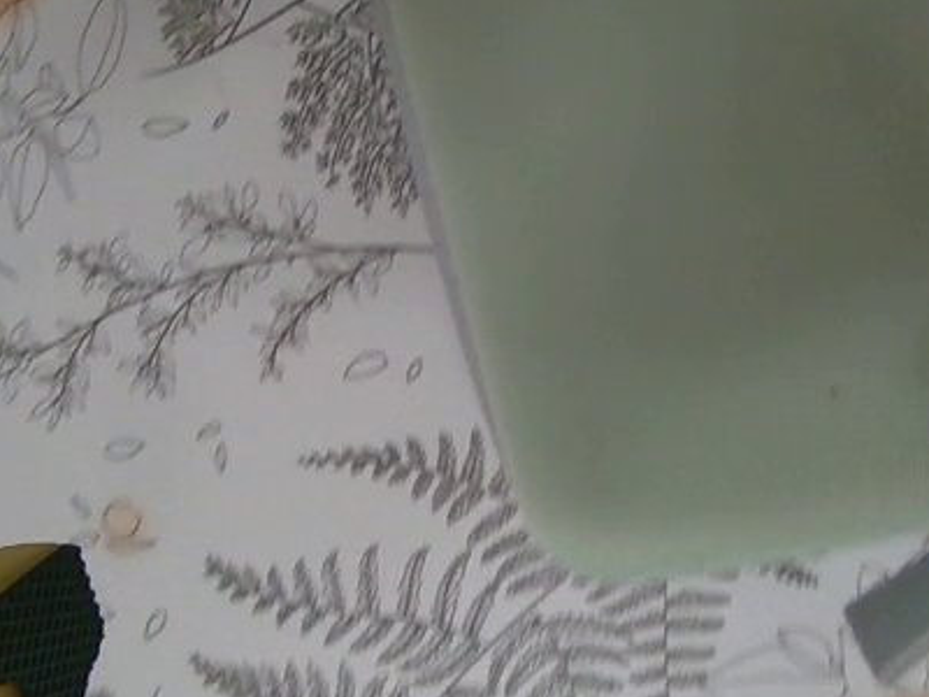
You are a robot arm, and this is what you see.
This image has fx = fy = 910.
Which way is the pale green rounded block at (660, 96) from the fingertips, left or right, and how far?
17mm right.
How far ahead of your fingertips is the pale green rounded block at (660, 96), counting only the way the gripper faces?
45mm.
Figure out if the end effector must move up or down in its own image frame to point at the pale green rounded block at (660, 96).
Up.
